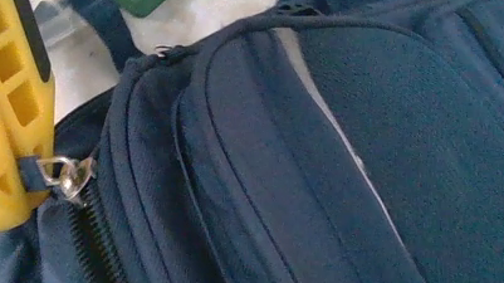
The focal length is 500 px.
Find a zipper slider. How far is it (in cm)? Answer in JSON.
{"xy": [77, 172], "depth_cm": 12.7}
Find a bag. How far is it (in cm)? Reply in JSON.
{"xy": [285, 183], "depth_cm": 16.1}
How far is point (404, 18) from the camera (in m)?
0.26
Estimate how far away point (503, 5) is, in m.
0.28
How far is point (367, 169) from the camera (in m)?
0.19
